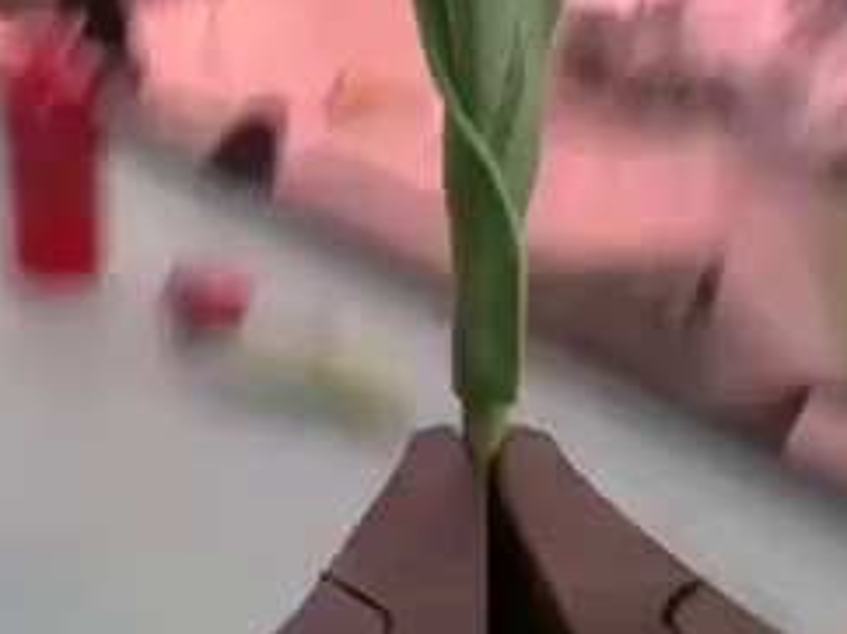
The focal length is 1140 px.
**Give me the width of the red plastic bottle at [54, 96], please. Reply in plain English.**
The red plastic bottle at [54, 96] is roughly 0.046 metres across.

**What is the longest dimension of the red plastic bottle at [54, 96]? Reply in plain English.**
A ruler laid along the red plastic bottle at [54, 96] would read about 0.137 metres.

